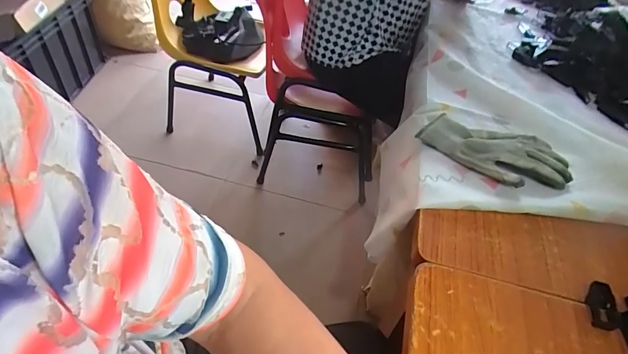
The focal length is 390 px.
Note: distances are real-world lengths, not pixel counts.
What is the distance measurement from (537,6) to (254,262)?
1.04m

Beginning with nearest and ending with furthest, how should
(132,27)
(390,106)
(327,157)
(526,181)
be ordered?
(526,181) < (390,106) < (327,157) < (132,27)

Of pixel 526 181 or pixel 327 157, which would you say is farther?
pixel 327 157

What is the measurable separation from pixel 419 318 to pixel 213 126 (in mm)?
1079

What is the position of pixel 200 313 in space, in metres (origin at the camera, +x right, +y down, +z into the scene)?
(-0.079, 0.094, 0.272)

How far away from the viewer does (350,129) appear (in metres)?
1.14

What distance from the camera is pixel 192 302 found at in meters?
0.26

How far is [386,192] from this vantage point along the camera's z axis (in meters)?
0.63

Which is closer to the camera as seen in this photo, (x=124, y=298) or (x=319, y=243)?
(x=124, y=298)

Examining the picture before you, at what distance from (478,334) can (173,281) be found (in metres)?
0.33

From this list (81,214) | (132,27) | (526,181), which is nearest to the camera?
(81,214)

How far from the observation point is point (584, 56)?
2.512 ft

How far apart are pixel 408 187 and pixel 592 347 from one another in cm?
27.3

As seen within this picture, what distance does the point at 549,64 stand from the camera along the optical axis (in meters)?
0.78

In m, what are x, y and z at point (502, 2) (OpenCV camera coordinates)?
(0.483, -0.446, 1.008)

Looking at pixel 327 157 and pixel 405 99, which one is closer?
pixel 405 99

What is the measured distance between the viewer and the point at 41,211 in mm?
169

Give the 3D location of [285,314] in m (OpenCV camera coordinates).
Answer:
(-0.022, 0.106, 0.304)

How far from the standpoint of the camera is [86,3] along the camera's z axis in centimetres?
141.1

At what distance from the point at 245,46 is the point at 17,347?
110.9 centimetres

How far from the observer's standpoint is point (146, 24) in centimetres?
152.9

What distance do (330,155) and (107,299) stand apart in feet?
3.82

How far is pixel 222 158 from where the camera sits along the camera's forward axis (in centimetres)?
142.2
